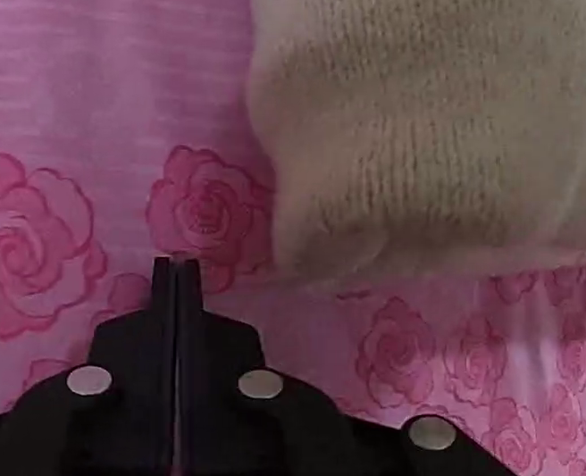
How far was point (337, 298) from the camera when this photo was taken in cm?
14.8

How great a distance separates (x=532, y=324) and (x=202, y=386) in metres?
0.145

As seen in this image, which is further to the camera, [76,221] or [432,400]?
[432,400]

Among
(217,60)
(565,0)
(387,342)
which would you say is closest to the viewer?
(565,0)

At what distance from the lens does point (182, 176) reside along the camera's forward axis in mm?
126

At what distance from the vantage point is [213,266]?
12.9cm

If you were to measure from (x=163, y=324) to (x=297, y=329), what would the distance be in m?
0.049

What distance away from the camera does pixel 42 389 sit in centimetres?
7.6

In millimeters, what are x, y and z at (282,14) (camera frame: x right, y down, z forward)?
(-1, -45, 104)

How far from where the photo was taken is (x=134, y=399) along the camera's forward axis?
8.2cm

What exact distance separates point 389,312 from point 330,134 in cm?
7.0

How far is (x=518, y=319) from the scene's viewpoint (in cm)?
18.4

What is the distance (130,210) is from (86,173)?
13 mm

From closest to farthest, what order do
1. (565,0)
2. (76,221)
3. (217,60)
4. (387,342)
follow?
(565,0)
(76,221)
(217,60)
(387,342)

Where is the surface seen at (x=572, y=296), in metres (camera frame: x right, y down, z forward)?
(0.114, 0.028, 0.204)

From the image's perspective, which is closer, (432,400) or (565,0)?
(565,0)

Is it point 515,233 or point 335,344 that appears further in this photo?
point 335,344

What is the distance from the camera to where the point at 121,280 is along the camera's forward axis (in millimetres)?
116

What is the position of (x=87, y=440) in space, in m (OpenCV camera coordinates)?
(-0.028, 0.031, 0.073)

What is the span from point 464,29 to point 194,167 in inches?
2.71

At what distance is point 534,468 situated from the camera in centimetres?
18.8

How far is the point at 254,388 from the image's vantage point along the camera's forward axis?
83 millimetres
